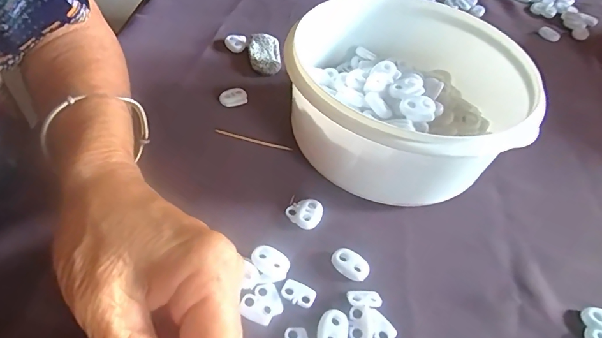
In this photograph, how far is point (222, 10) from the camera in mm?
422

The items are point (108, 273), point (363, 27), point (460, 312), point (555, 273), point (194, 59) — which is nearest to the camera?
point (108, 273)

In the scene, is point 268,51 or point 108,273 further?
point 268,51

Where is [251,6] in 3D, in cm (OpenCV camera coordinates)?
(-5.4, -17.5, 43.3)

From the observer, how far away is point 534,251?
27.0cm

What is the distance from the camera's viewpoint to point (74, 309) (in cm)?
14.8

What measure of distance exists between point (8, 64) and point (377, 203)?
0.846ft

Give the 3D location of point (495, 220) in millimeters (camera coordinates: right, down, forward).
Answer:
(131, 35, 282)

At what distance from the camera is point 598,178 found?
322mm

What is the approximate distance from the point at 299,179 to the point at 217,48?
17.0cm

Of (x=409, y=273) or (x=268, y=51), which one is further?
(x=268, y=51)

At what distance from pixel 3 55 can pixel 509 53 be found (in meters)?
0.335

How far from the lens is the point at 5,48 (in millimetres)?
241

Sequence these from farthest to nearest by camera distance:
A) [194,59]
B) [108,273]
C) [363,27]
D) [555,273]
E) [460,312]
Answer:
[194,59] → [363,27] → [555,273] → [460,312] → [108,273]

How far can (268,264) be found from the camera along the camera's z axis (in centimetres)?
23.4

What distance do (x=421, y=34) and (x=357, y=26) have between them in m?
0.052

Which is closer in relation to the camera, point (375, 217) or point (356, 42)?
point (375, 217)

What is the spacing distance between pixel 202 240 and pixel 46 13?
0.193m

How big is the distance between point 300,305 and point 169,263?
9.5cm

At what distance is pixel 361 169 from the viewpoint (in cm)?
25.3

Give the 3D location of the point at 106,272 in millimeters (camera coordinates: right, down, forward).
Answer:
(-73, 39, 150)

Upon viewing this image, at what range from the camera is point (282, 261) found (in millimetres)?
236

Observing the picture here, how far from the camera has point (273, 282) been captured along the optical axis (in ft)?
0.760
